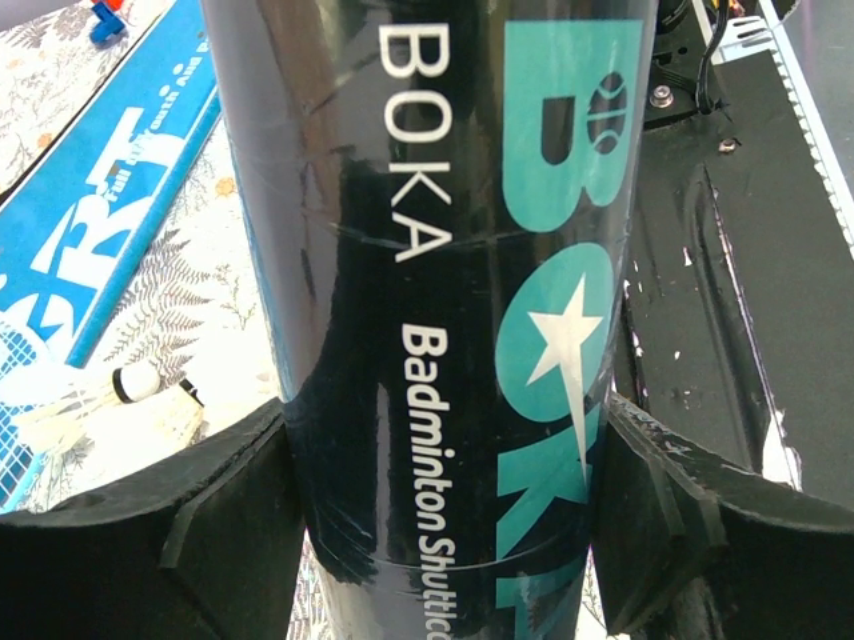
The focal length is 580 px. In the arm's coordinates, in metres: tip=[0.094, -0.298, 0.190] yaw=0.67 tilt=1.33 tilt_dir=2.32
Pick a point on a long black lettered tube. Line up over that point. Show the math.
Long black lettered tube: at (443, 267)
Where the gripper would land: (457, 398)
Offset right in the image: about 0.024 m (measured in the arm's xy plane; from this camera angle, the point appears left of the landing spot)
Offset up in the image: about -0.010 m (measured in the arm's xy plane; from this camera angle, the point appears above the landing spot)
Image right, in the arm's axes = (cos(yaw), sin(yaw)) = (cos(0.67), sin(0.67)) = (0.784, 0.621)
Image up, in the arm's axes = (-sin(yaw), cos(yaw)) = (-0.621, 0.784)
Move = offset right * image right + offset up * image up = 0.024 * (0.784, 0.621) + (-0.010) * (-0.621, 0.784) = (0.025, 0.007) m
New position = tip + move = (0.094, -0.298) + (0.025, 0.007) = (0.119, -0.291) m
Distance to move = sqrt(0.025^2 + 0.007^2) = 0.026 m
Lined up before moving (within 0.02 m)? 0.026 >= 0.02, so no
